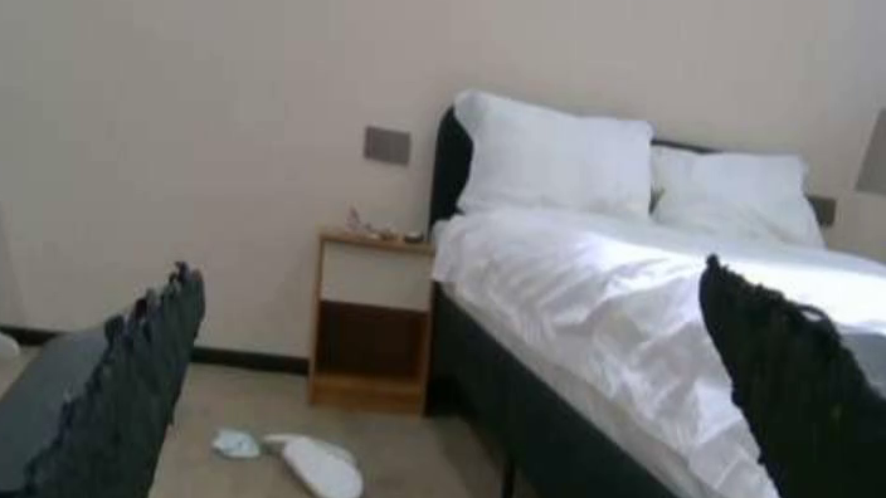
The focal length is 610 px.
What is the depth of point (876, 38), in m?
2.505
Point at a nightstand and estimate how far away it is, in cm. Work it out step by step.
Pixel: (369, 359)
Endpoints: (314, 317), (429, 325)
Apparent size = √((429 − 314)² + (325 − 317)²) = 115 px
Physical size ≈ 39.7 cm
Depth = focal length × physical size / apparent size = 610 × 39.7 / 115 = 210.6 cm
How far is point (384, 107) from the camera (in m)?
2.262
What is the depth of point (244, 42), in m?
2.144
